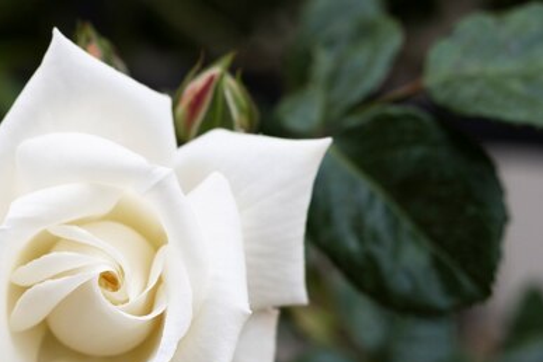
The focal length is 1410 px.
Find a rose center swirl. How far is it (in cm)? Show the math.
Position in the image: (93, 288)
Endpoints: (17, 298), (163, 278)
Apparent size = √((163 − 17)² + (298 − 278)²) = 147 px
True size ≈ 2.9 cm
Distance from the camera = focal length × true size ÷ apparent size = 1410 × 2.9 ÷ 147 = 27.8 cm
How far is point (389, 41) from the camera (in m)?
0.359
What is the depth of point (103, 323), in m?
0.272
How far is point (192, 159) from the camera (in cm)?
28.3
